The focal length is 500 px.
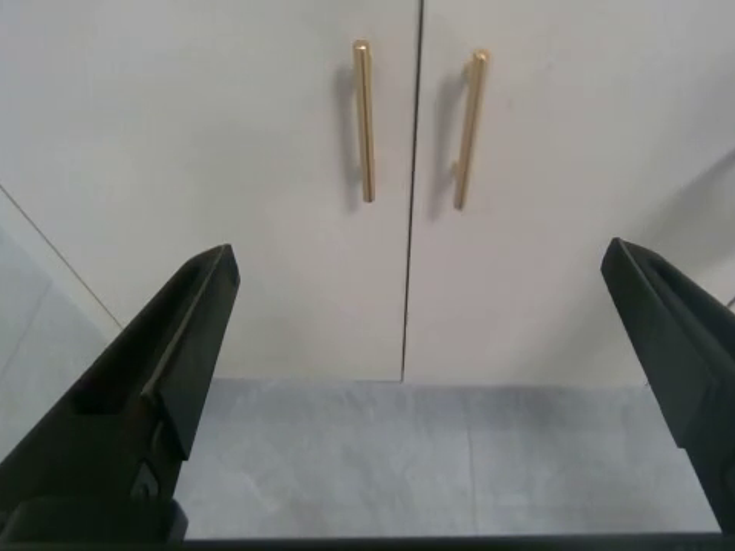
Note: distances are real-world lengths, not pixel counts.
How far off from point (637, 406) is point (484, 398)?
27.8 cm

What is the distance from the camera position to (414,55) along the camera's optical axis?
35.6 cm

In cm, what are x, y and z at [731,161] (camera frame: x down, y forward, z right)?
(-9.8, 41.6, 31.1)

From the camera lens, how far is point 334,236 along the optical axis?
523 millimetres

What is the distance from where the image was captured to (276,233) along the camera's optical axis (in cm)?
52.3

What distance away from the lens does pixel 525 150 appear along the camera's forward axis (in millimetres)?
419

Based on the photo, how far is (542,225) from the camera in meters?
0.493

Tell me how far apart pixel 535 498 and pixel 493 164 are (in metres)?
0.610

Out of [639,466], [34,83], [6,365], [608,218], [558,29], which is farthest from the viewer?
[639,466]

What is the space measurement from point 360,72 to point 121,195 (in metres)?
0.282

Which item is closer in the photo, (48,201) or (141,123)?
(141,123)

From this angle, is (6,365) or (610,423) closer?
(6,365)

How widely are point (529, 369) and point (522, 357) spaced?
0.045 m

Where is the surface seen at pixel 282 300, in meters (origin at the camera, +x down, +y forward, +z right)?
(0.032, 0.627, -0.106)

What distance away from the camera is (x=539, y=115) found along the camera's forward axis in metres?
0.390

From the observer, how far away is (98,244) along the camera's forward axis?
0.553 m

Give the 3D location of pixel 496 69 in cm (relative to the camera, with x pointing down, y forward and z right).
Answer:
(-14.8, 36.0, 9.3)

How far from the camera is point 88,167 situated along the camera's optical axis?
0.462 metres

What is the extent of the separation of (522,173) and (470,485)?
1.893 ft

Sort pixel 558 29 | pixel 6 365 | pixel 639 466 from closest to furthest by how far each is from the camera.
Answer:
pixel 558 29 < pixel 6 365 < pixel 639 466

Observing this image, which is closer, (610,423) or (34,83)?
(34,83)

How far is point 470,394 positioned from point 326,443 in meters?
0.272

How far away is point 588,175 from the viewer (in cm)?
43.7
